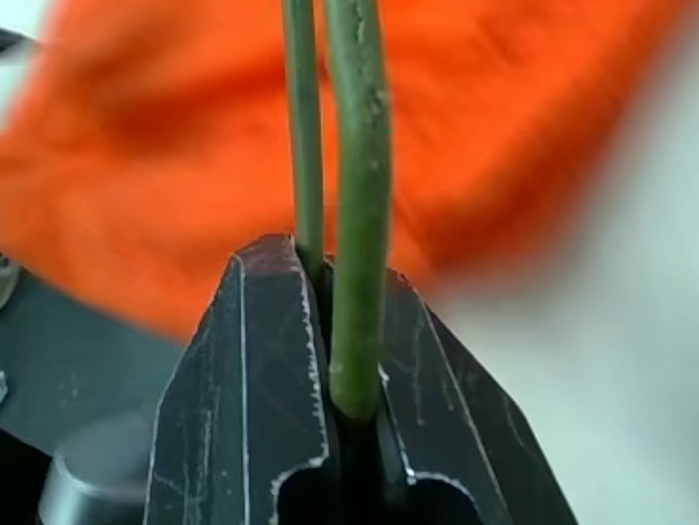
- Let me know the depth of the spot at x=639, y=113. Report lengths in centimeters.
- 19.4 centimeters
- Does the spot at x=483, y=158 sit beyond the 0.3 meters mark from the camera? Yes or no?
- no
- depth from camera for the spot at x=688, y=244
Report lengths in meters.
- 0.185 meters
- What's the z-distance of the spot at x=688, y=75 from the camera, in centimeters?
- 19.3 centimeters
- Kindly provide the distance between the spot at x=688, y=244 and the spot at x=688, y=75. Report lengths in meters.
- 0.043 meters
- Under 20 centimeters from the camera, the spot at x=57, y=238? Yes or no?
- no
